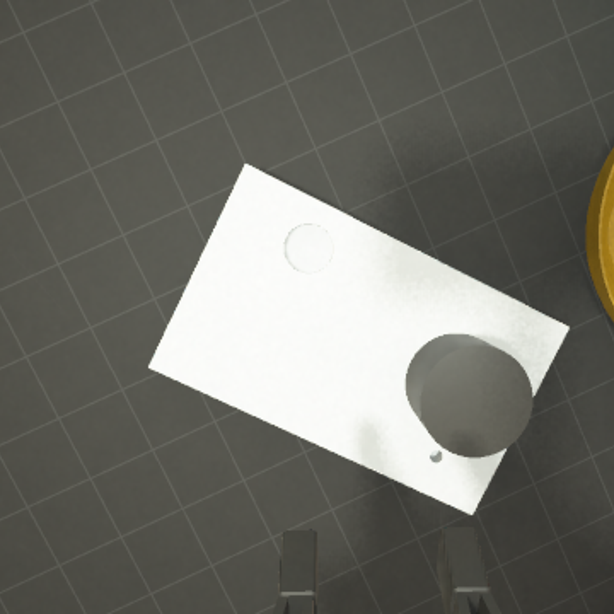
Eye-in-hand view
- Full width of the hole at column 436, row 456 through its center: 0.5 cm
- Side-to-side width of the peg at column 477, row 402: 4.1 cm
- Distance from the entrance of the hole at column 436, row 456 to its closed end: 0.8 cm
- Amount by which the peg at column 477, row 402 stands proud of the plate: 3.0 cm
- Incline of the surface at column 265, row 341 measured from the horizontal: 0°
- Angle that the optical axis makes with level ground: 84°
